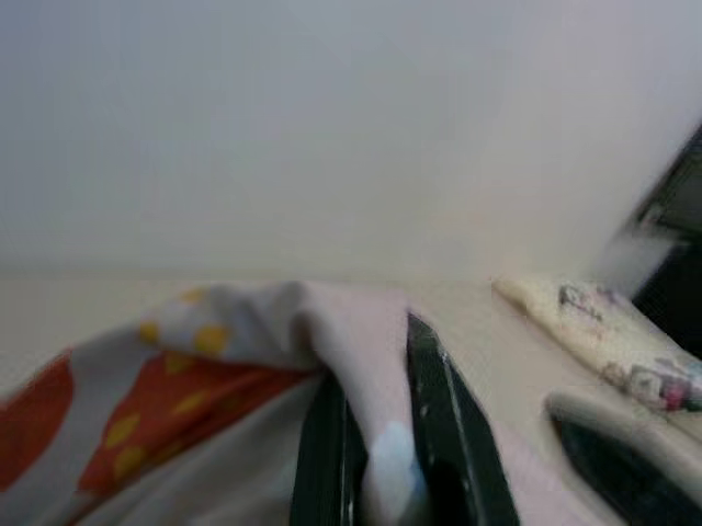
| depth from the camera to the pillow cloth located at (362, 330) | 8.7 cm. |
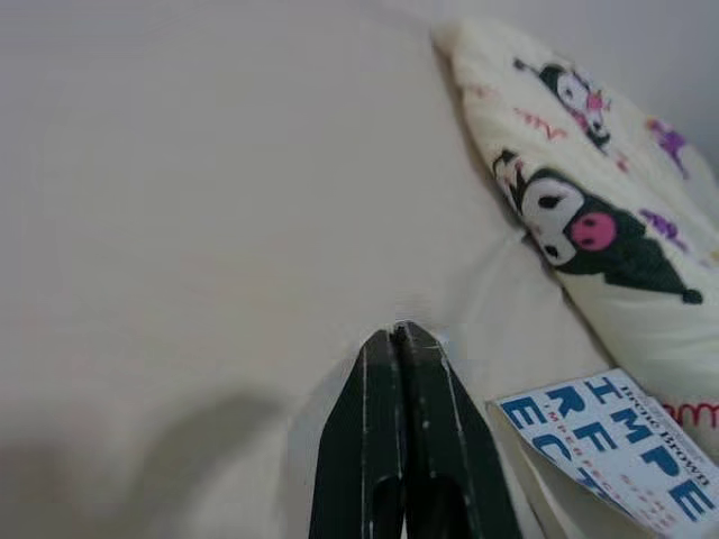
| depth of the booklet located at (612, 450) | 39.9 cm. |
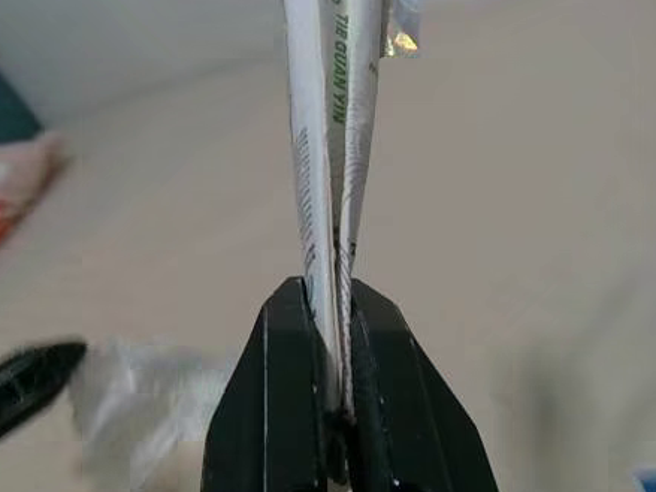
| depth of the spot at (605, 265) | 44.9 cm. |
